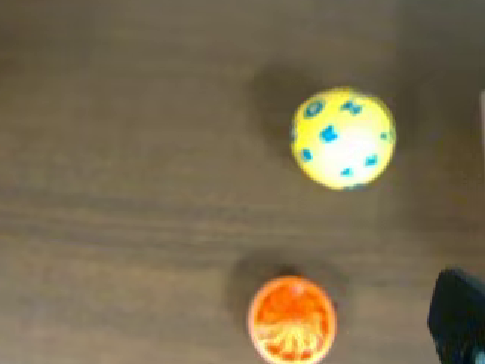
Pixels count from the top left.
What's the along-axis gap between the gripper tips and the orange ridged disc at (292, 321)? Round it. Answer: Counting only the direction the gripper points, the orange ridged disc at (292, 321) is ahead of the jaw tips by 14 cm.
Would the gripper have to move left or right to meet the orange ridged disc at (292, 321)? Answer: With the gripper as reference, the orange ridged disc at (292, 321) sits to the right.
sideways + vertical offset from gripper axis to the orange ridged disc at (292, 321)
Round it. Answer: The in-plane displacement from the gripper axis to the orange ridged disc at (292, 321) amounts to 5 cm to the right and 16 cm down.
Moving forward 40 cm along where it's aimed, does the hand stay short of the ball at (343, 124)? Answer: nope
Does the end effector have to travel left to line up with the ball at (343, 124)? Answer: nope
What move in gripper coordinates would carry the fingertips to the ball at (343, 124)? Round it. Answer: The fingertips will meet the ball at (343, 124) after a gripper-frame move of 8 cm to the right, 6 cm down and 20 cm forward.
